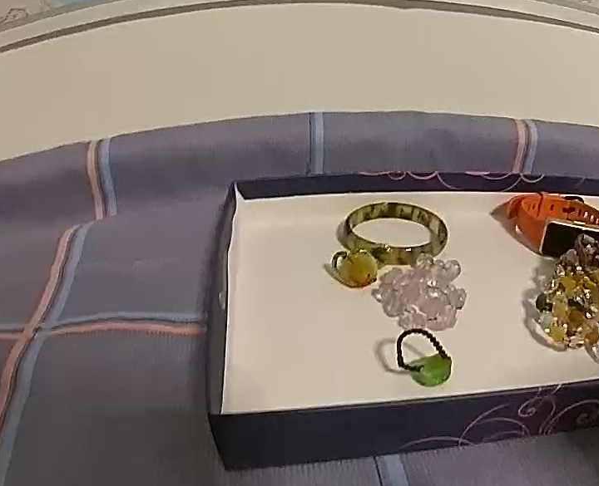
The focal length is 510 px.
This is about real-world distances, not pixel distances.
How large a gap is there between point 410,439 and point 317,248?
5.77 inches

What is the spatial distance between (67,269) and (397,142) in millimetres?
252

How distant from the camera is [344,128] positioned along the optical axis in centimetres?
38.5

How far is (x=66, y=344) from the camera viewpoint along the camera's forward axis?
236 mm

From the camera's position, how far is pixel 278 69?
0.378 metres

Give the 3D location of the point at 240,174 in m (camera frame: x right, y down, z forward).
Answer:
(-0.046, -0.053, 0.387)

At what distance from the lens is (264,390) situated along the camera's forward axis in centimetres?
20.5

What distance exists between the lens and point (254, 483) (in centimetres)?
16.7

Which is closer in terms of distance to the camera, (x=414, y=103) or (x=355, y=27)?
(x=355, y=27)

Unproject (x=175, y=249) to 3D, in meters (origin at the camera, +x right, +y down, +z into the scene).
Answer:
(-0.076, 0.002, 0.307)

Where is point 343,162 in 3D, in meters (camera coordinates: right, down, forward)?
(0.032, -0.063, 0.389)

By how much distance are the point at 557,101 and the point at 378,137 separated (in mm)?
168

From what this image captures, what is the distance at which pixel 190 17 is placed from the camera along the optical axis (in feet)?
1.158

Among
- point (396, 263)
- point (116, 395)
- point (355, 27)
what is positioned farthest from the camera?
point (355, 27)

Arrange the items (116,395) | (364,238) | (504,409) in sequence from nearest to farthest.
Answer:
1. (504,409)
2. (116,395)
3. (364,238)

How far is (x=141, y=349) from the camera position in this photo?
0.231 metres

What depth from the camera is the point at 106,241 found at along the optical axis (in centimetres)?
31.7

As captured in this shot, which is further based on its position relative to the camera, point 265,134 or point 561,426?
point 265,134

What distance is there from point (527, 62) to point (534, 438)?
1.060 feet

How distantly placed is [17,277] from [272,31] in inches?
9.69

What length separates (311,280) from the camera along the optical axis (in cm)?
27.1

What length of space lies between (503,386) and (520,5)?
1.029 feet
